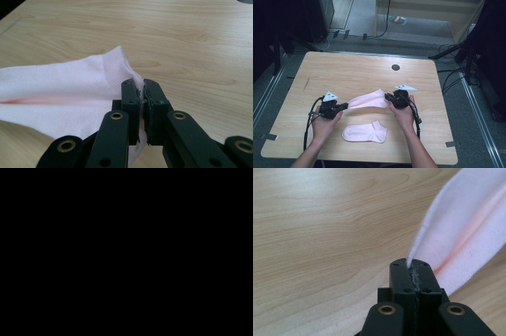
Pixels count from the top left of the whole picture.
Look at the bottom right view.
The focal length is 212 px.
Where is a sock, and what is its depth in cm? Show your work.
Location: (482, 220)
Endpoints: (452, 178), (502, 246)
Apparent span = √((502 − 452)² + (246 − 178)²) = 84 px
Physical span ≈ 6.9 cm
Depth = focal length × physical span / apparent span = 212 × 6.9 / 84 = 17.4 cm
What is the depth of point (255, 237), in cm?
15.8
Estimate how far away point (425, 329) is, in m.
0.085
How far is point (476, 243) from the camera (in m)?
0.164
